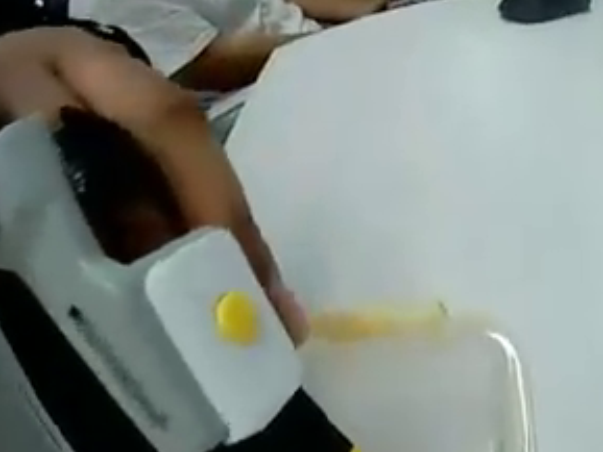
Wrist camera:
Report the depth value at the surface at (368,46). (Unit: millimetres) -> 471
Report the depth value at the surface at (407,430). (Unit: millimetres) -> 182
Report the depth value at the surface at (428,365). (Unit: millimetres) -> 199
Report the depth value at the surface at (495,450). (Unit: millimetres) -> 157
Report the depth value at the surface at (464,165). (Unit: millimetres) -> 277
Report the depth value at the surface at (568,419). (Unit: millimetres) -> 150
